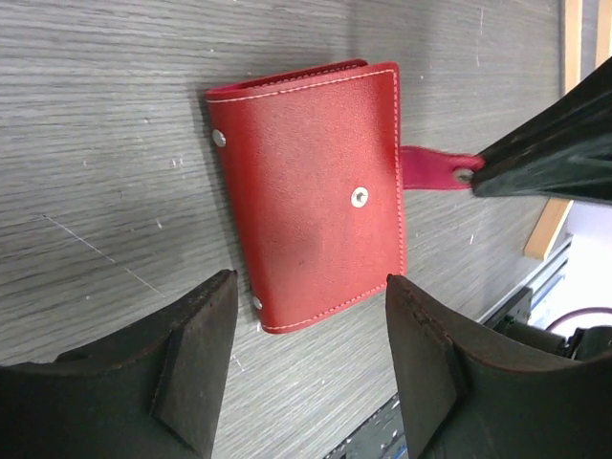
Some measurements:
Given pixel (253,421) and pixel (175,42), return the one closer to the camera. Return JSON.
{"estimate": "pixel (175,42)"}
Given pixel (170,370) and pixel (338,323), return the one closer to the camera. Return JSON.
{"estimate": "pixel (170,370)"}
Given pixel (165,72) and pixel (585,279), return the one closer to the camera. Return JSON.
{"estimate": "pixel (165,72)"}
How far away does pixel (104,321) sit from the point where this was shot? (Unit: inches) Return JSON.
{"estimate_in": 5.5}
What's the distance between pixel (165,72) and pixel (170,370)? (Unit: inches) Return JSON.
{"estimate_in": 3.9}
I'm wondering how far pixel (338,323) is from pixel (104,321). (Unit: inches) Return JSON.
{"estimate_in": 5.2}
